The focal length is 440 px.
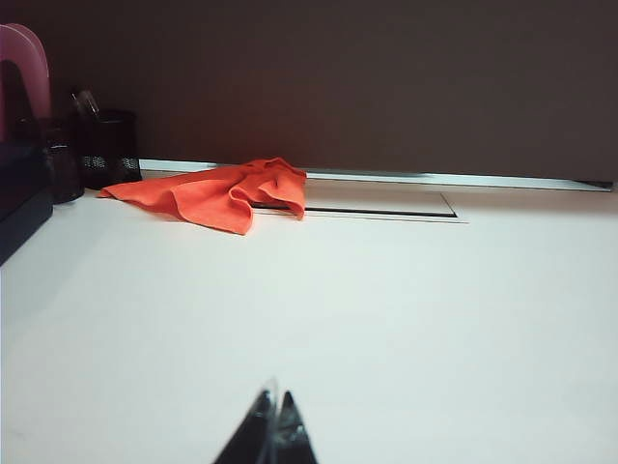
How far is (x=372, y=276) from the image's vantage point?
0.455 metres

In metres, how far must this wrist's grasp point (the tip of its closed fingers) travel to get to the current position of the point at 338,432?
0.209

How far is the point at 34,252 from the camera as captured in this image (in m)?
0.463

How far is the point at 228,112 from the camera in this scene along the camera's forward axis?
0.660 meters

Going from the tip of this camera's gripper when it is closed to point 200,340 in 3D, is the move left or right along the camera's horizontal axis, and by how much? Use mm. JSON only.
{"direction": "left", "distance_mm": 85}

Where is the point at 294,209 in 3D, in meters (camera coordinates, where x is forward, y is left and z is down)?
(0.581, 0.031, -0.032)

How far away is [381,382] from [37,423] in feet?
0.751

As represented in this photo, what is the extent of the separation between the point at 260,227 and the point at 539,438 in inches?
14.33

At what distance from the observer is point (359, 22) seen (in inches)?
23.64

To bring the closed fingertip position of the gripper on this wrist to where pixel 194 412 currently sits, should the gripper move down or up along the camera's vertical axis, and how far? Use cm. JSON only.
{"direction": "down", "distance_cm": 8.0}

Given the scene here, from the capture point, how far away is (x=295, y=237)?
1.728 feet

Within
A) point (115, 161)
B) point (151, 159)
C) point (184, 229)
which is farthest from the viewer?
point (151, 159)

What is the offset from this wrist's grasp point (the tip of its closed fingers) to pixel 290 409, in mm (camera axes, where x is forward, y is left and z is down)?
(202, 9, 81)

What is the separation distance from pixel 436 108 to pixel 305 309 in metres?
0.410

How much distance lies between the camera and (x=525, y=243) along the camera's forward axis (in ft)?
1.789

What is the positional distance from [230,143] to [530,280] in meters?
0.462

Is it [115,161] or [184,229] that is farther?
[115,161]

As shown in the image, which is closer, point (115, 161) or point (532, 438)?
point (532, 438)

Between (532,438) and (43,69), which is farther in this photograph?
(43,69)

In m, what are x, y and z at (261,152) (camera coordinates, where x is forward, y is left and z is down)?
(0.689, 0.088, -0.127)

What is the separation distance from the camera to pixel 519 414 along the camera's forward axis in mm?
303

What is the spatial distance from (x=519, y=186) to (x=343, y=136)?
0.311 meters

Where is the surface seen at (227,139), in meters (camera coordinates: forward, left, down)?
(0.680, 0.139, -0.145)

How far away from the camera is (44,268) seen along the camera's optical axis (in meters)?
0.439

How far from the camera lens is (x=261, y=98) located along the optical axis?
649mm

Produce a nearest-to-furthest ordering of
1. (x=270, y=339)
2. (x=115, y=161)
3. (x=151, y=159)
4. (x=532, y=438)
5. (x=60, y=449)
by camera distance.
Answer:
(x=60, y=449) → (x=532, y=438) → (x=270, y=339) → (x=115, y=161) → (x=151, y=159)

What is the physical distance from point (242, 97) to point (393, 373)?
1.548ft
